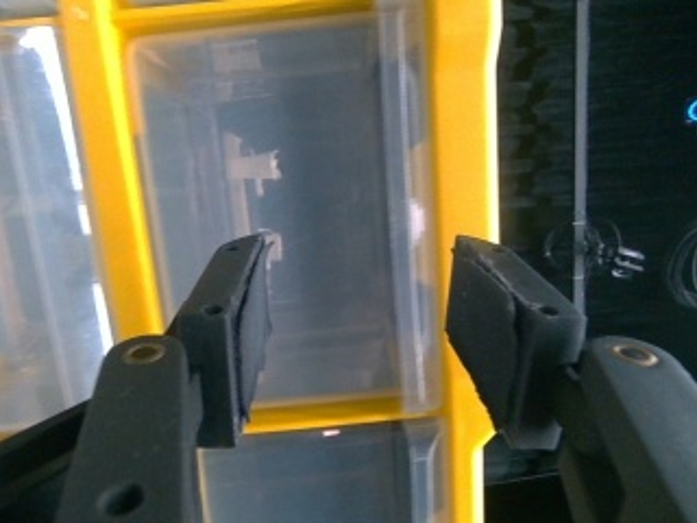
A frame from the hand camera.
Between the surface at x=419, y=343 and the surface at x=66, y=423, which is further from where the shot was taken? the surface at x=419, y=343
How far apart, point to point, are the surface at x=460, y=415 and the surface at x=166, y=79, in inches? 5.1 inches
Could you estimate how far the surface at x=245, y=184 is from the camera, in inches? 5.5 inches
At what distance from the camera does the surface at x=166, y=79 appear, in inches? 5.2 inches
